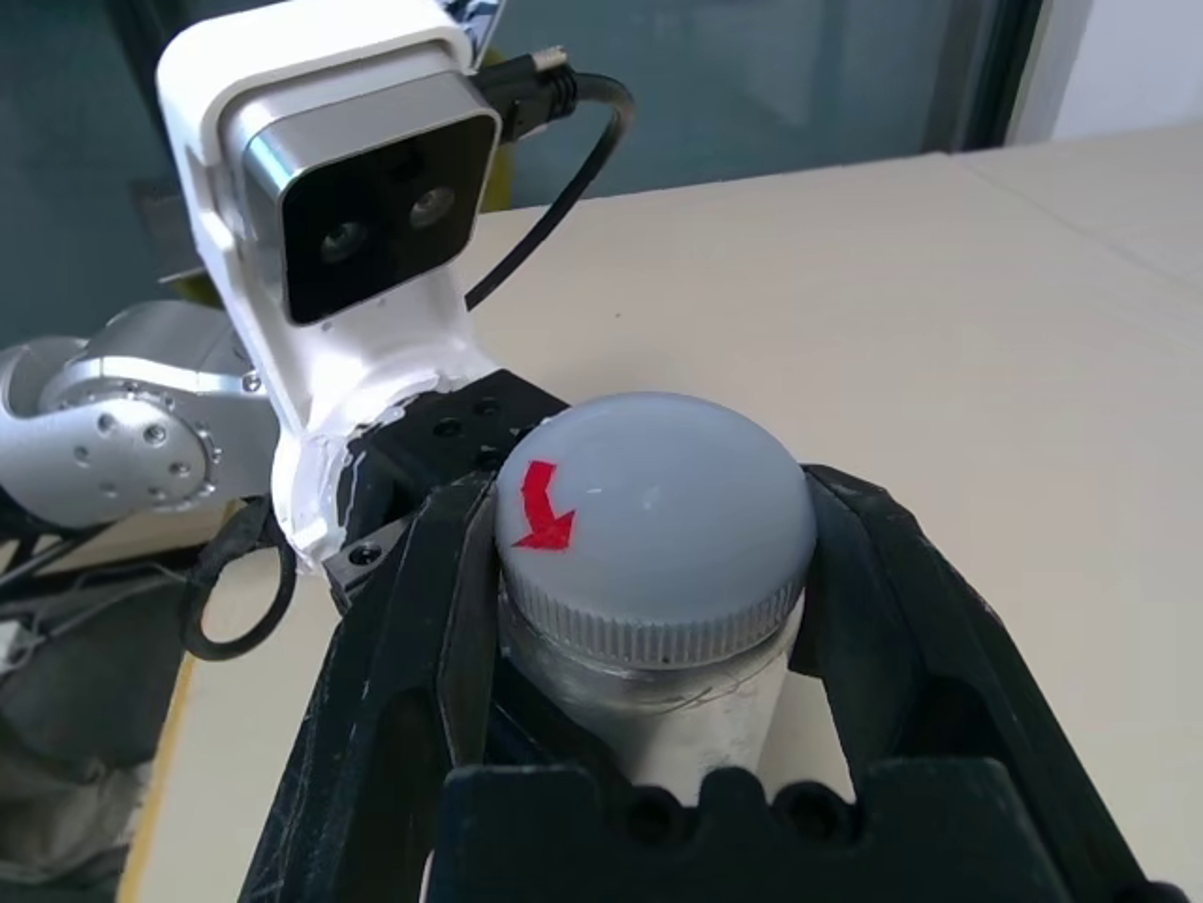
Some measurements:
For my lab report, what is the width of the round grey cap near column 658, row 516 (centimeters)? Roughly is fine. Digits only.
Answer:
5
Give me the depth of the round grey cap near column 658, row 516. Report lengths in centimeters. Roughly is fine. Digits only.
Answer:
11
